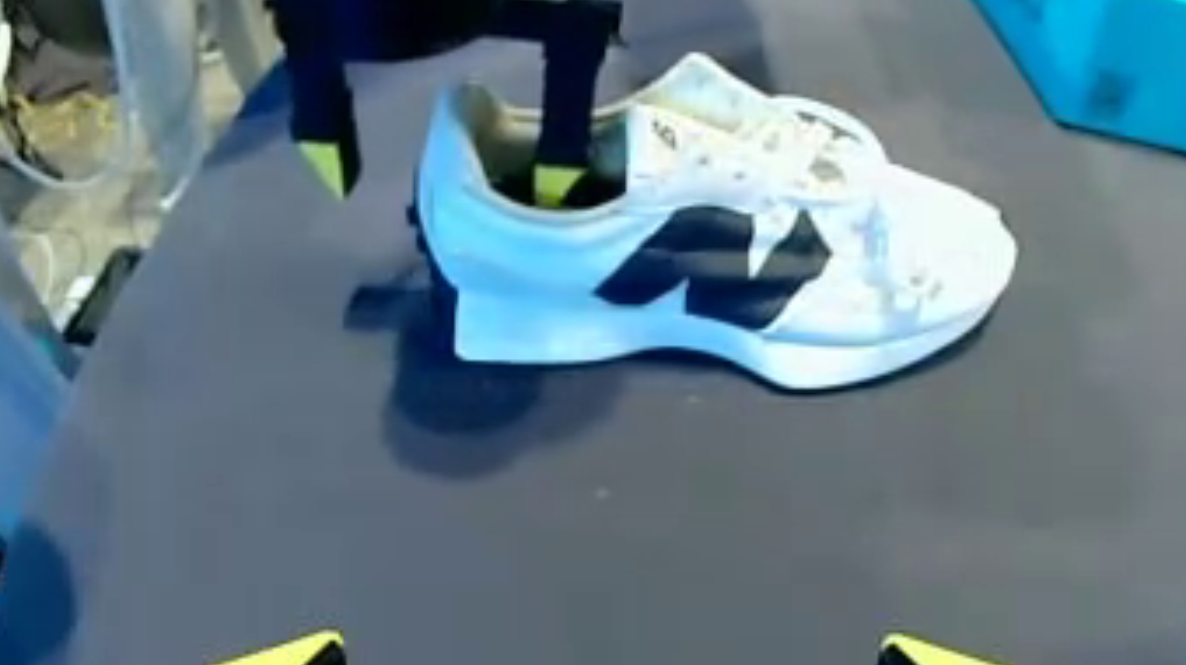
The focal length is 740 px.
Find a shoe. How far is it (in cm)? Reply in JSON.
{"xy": [743, 229], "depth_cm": 29.4}
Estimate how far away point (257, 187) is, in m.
0.436
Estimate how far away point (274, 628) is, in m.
0.271
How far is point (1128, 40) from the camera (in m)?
0.408
